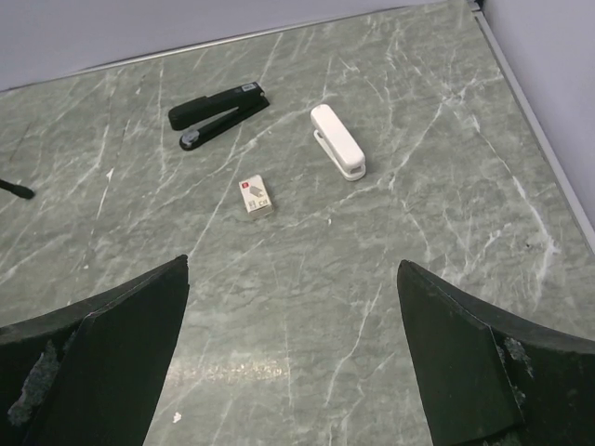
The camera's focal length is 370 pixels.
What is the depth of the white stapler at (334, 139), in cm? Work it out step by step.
True span ≈ 11.1 cm
Opposite edges: (312, 109), (363, 176)
Span in the image = √((363 − 312)² + (176 − 109)²) = 84 px
Distance = focal length × true span ÷ span in the image = 370 × 11.1 ÷ 84 = 48.9 cm
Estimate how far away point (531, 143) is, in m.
0.45
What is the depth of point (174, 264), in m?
0.13
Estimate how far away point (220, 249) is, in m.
0.46
